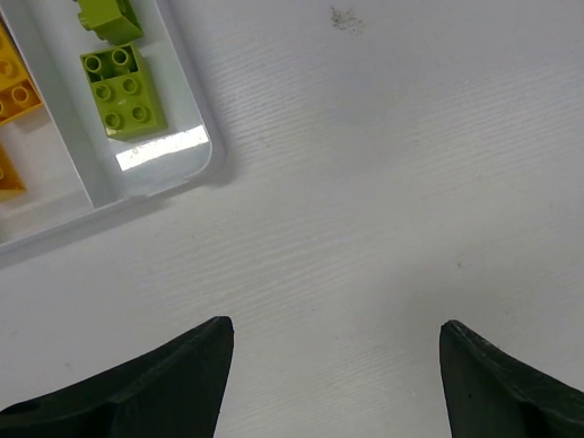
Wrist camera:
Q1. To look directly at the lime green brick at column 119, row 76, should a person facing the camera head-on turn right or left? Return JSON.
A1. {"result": "right"}

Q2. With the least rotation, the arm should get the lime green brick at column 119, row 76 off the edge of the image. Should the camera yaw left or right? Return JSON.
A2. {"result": "right"}

